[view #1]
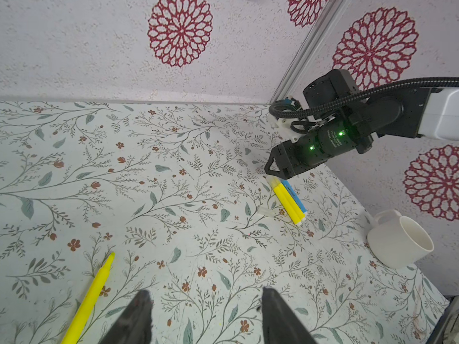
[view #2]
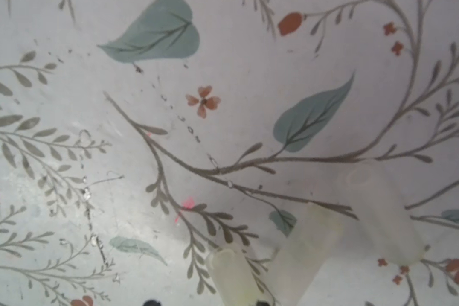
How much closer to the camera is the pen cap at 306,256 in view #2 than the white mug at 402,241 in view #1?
368 mm.
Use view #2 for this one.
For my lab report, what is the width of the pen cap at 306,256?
19 mm.
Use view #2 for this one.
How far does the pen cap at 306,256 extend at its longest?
45 mm.
